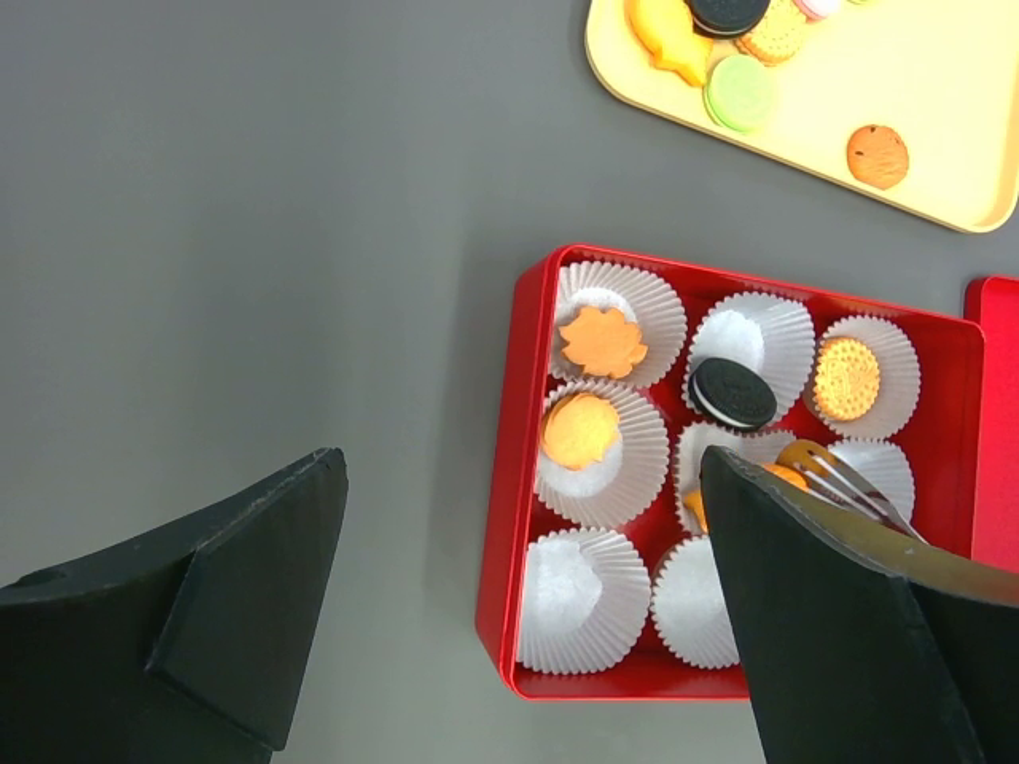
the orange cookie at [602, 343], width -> About 3.8 cm
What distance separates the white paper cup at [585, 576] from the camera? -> About 32.1 cm
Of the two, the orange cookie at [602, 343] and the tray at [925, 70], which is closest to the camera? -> The orange cookie
